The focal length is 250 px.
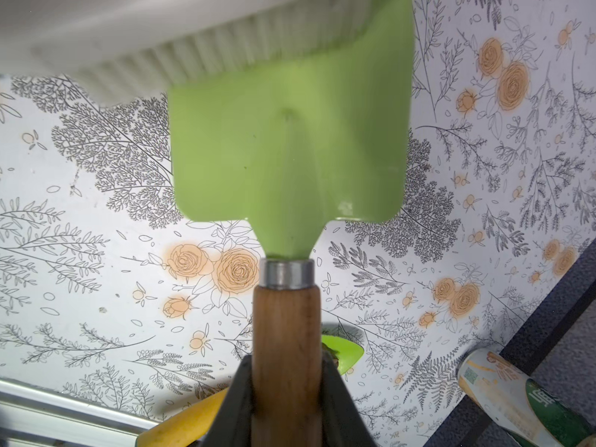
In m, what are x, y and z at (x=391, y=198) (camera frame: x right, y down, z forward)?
(0.030, -0.007, 0.083)

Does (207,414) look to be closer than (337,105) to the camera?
No

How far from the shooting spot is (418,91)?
220mm

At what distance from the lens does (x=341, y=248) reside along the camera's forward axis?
0.237m

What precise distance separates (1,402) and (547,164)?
1.800 feet

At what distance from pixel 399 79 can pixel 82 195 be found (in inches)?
7.56

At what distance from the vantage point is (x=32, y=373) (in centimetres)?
17.5

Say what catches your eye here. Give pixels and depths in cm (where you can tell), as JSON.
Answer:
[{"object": "worktop", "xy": [39, 239], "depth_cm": 15.5}, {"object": "cream brush", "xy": [108, 47]}, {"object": "green hand trowel", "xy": [291, 155], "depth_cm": 7.0}]

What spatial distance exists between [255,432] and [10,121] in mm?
201

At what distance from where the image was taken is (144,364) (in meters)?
0.202

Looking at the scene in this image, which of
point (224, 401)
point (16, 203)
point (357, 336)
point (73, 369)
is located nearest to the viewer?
point (224, 401)

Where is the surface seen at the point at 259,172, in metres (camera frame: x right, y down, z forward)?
(-0.012, -0.014, 0.073)

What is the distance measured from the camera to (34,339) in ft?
0.556

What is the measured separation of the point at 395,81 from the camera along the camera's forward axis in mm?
72

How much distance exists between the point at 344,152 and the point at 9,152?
19.7 centimetres

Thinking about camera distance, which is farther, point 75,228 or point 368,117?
point 75,228

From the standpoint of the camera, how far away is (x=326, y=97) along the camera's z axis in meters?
0.071

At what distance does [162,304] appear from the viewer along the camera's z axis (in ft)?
0.637
